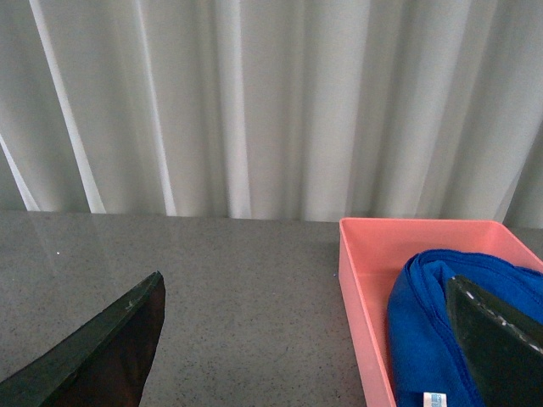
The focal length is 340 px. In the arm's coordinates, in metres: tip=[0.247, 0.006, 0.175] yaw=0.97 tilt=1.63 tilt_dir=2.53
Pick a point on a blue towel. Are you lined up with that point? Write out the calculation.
Blue towel: at (428, 326)
Spot straight below the gripper: below the image
Offset right in the image ≈ 0.170 m
Offset up in the image ≈ 0.206 m
Image right, in the arm's axes = (cos(yaw), sin(yaw)) = (cos(0.97), sin(0.97)) = (0.565, 0.825)
Image up, in the arm's axes = (-sin(yaw), cos(yaw)) = (-0.825, 0.565)
Move = offset right × image right + offset up × image up = 0.170 × (0.565, 0.825) + 0.206 × (-0.825, 0.565) = (-0.074, 0.257) m
New position = tip + move = (0.247, 0.006) + (-0.074, 0.257) = (0.173, 0.263) m
Length of the move = √((-0.074)² + 0.257²) = 0.267 m
Lined up (within 0.02 m)? 0.267 ≥ 0.02, so no
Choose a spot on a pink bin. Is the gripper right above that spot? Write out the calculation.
Pink bin: at (357, 296)
Spot straight below the gripper: below the image
Offset right in the image ≈ 0.086 m
Offset up in the image ≈ 0.218 m
Image right, in the arm's axes = (cos(yaw), sin(yaw)) = (cos(0.97), sin(0.97)) = (0.565, 0.825)
Image up, in the arm's axes = (-sin(yaw), cos(yaw)) = (-0.825, 0.565)
Move = offset right × image right + offset up × image up = 0.086 × (0.565, 0.825) + 0.218 × (-0.825, 0.565) = (-0.131, 0.194) m
New position = tip + move = (0.247, 0.006) + (-0.131, 0.194) = (0.116, 0.200) m
Length of the move = √((-0.131)² + 0.194²) = 0.234 m
Lined up (within 0.02 m)? 0.234 ≥ 0.02, so no
